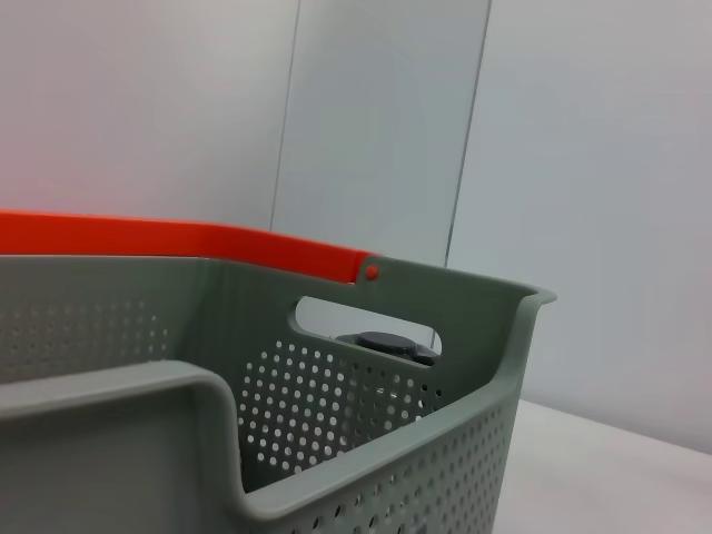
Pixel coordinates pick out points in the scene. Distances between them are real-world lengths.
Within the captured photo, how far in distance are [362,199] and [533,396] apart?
0.343 m

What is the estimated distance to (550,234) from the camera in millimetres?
833

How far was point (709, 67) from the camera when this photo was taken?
0.743 m

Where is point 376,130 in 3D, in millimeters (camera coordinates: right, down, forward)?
(38, -189, 915)

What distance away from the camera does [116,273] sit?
408 mm

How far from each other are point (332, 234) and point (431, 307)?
1.855 ft

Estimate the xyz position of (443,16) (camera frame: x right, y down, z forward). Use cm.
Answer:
(11.9, -32.0, 86.0)

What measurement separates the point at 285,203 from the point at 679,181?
513 millimetres

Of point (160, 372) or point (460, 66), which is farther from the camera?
point (460, 66)

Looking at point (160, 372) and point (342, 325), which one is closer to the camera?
point (160, 372)

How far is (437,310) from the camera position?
404 millimetres

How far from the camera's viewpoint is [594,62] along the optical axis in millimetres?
803

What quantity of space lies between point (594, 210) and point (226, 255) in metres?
0.509

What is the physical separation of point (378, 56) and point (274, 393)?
58.0 centimetres

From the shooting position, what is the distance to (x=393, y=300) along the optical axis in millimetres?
421

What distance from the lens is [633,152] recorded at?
2.574ft

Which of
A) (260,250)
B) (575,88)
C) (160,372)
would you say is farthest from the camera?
(575,88)

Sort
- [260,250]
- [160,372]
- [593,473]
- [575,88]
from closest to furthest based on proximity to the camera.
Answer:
[160,372] → [260,250] → [593,473] → [575,88]

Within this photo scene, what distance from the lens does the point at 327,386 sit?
0.443 meters

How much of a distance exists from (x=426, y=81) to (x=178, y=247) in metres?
0.534

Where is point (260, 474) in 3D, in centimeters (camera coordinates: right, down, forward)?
(-5.9, 13.8, 46.0)

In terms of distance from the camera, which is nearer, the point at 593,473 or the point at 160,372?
the point at 160,372

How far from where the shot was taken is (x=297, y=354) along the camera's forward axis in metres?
0.453
